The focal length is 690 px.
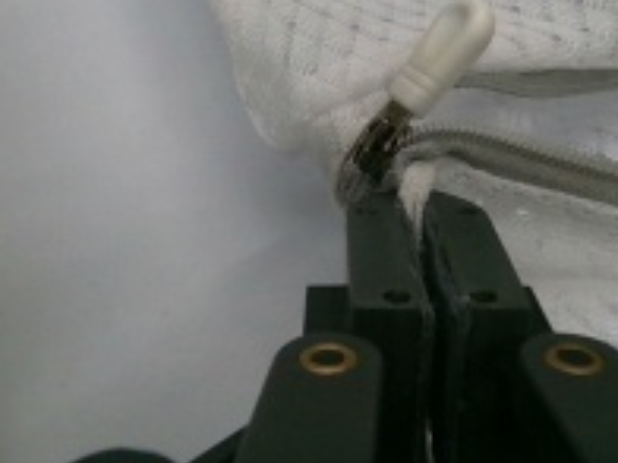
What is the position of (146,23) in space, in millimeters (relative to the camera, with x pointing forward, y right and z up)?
(176, -41, 53)

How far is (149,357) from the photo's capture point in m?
0.123

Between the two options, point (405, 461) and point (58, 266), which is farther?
point (58, 266)

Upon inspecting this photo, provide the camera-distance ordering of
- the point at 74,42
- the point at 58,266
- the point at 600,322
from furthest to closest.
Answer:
the point at 74,42 > the point at 58,266 > the point at 600,322

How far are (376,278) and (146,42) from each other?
123mm

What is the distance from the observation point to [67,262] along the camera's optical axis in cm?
13.5

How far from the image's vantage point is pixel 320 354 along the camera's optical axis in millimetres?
61

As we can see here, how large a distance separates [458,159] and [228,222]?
0.055 m

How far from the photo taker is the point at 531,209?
4.29 inches

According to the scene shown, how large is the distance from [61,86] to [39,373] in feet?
0.240

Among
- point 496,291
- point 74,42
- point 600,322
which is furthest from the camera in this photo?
point 74,42

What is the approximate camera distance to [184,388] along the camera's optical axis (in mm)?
120

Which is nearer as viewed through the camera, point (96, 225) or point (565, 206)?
point (565, 206)

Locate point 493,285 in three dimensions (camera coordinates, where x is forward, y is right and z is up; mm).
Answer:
(69, 19, -5)

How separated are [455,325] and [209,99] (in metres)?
0.108

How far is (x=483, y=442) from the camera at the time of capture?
7.1 centimetres

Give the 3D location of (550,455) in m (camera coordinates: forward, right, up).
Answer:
(0.058, 0.021, -0.019)

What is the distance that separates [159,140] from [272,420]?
0.109m

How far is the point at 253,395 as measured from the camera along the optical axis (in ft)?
0.389

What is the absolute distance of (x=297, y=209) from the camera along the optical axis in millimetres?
140

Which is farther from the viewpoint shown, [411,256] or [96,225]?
[96,225]

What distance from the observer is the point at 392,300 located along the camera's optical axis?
69 millimetres

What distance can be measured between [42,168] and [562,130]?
10.7 centimetres
